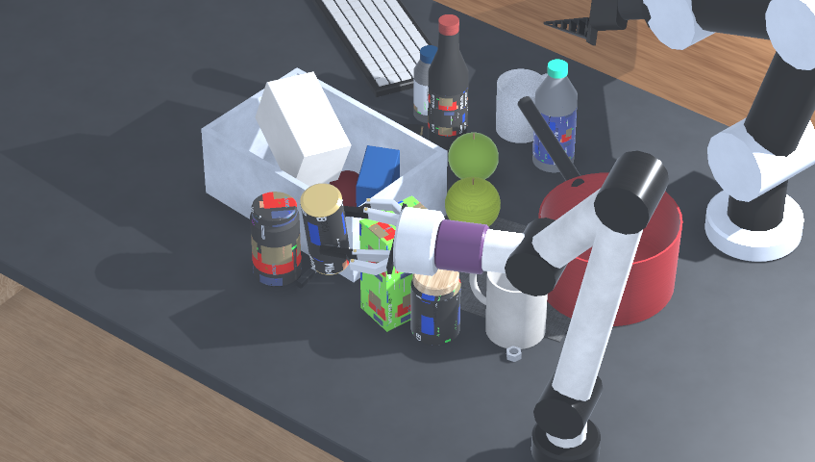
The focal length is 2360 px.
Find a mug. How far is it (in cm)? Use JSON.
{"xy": [508, 107], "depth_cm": 355.8}
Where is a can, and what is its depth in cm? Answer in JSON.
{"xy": [324, 226], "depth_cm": 297.2}
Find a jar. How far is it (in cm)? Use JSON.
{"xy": [276, 239], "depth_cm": 328.1}
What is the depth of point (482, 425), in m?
3.135
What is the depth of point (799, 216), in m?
3.409
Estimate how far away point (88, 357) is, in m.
4.134
